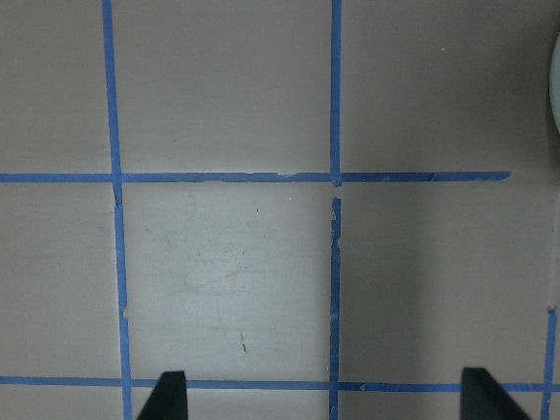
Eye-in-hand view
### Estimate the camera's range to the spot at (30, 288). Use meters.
0.509

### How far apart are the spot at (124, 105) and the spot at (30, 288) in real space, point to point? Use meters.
0.234

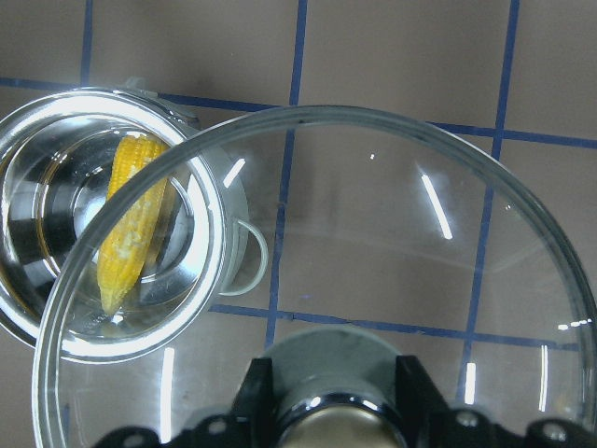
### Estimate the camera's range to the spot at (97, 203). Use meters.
0.471

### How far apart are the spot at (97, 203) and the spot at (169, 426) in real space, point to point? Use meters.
0.268

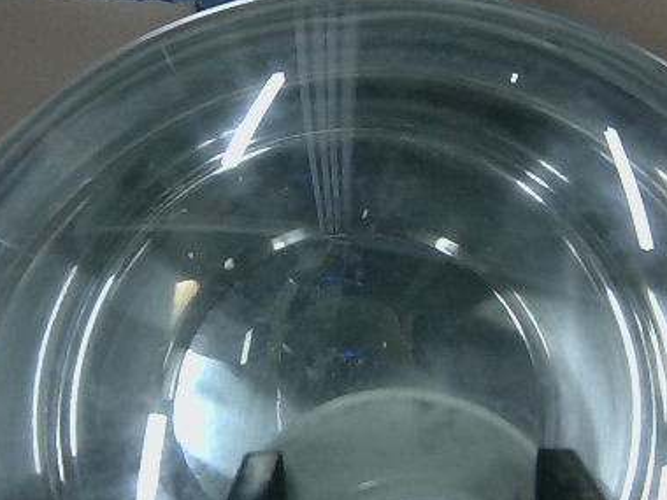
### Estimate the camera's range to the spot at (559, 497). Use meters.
0.140

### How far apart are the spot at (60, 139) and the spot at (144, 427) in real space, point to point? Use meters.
0.121

